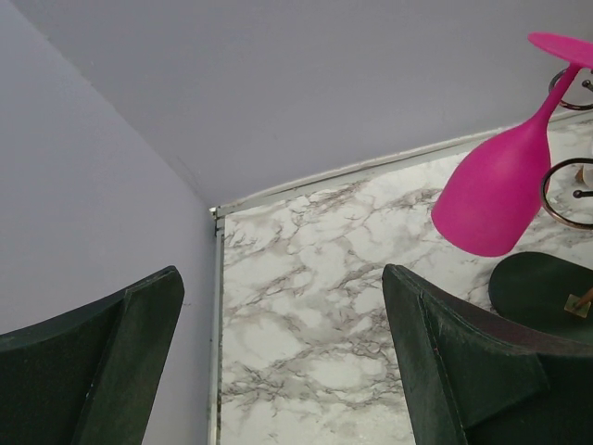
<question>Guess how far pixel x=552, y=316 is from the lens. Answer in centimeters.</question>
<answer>It's about 48.6 cm away.</answer>
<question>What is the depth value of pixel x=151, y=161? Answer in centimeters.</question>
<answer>Close to 64.4 cm.</answer>
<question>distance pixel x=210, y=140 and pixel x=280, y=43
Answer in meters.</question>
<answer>Somewhere around 0.223 m.</answer>
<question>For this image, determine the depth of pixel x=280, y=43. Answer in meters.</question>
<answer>I'd say 0.527 m.</answer>
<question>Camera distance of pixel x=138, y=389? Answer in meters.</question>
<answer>It's 0.107 m away.</answer>
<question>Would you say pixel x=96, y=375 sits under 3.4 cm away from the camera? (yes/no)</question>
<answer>no</answer>
